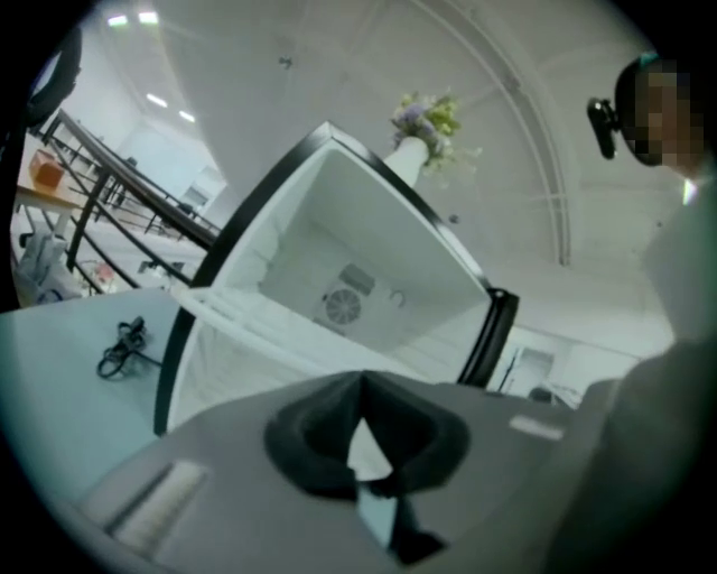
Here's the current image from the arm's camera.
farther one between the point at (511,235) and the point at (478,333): The point at (511,235).
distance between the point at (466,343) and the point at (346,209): 313mm.
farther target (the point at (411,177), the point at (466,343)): The point at (411,177).
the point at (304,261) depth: 346mm.
